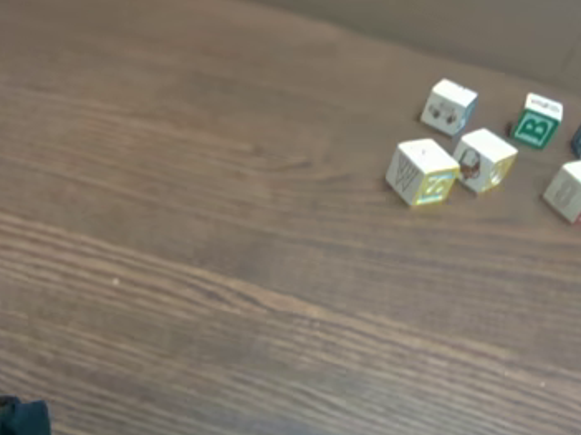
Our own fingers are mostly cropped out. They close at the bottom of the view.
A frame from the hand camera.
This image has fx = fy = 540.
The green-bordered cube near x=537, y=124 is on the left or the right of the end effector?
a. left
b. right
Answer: b. right
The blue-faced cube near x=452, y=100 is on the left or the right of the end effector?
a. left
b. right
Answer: b. right
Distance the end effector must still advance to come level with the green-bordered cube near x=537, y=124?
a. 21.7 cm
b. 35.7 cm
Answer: b. 35.7 cm
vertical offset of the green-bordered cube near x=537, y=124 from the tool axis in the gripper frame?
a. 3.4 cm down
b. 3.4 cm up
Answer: a. 3.4 cm down
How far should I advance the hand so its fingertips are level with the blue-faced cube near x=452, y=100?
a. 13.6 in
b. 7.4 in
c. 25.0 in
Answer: a. 13.6 in
